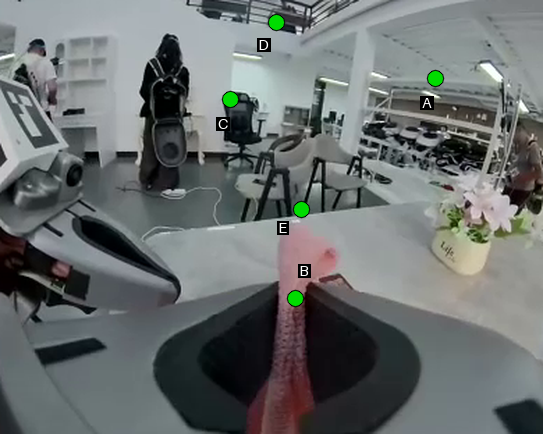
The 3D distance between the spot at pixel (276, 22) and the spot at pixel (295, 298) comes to 5.56 m.
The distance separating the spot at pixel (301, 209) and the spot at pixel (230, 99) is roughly 2.25 m.
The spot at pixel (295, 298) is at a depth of 0.10 m.
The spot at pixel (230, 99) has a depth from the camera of 3.00 m.
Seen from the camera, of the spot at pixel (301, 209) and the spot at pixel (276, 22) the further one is the spot at pixel (276, 22).
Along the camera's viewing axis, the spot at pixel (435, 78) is 1.61 m out.
